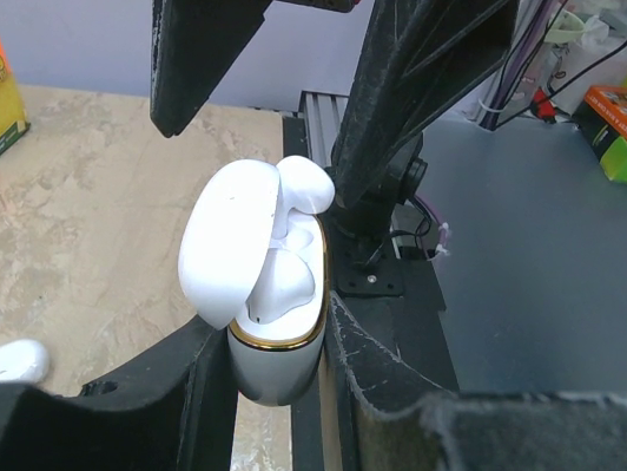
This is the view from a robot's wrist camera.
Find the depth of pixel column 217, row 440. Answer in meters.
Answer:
The distance between the lens and pixel column 217, row 440 is 0.095 meters.
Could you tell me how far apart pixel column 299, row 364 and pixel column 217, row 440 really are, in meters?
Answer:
The real-world distance between pixel column 299, row 364 and pixel column 217, row 440 is approximately 0.023 meters.
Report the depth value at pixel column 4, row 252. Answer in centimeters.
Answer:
Seen from the camera, pixel column 4, row 252 lies at a depth of 43.6 centimeters.
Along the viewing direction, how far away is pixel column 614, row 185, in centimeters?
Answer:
The camera sees pixel column 614, row 185 at a depth of 69.2 centimeters.
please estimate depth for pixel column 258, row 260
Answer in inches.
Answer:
Pixel column 258, row 260 sits 3.7 inches from the camera.
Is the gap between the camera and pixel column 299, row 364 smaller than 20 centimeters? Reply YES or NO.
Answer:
YES
